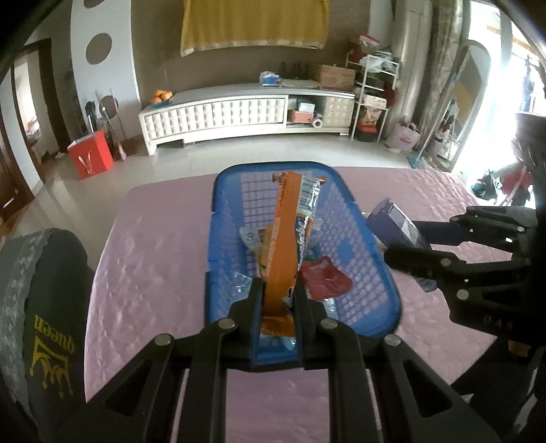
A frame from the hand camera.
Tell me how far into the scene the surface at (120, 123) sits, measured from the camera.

133.8 centimetres.

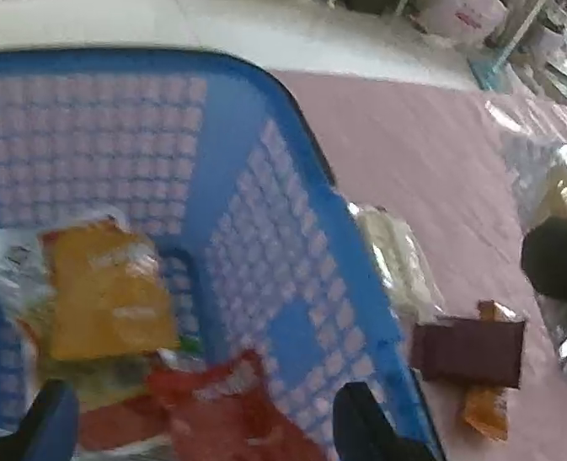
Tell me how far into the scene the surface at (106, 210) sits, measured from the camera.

29.2 centimetres.

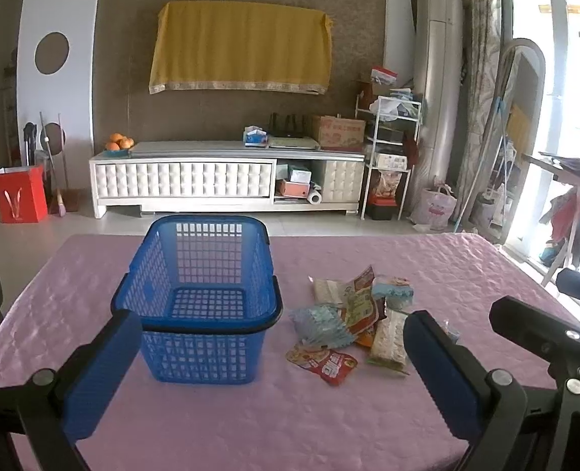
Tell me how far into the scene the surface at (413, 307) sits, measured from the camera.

53.8 centimetres.

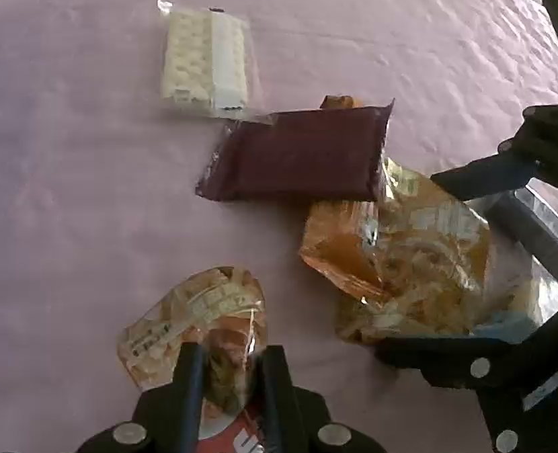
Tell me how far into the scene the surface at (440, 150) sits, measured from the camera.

23.0 centimetres.

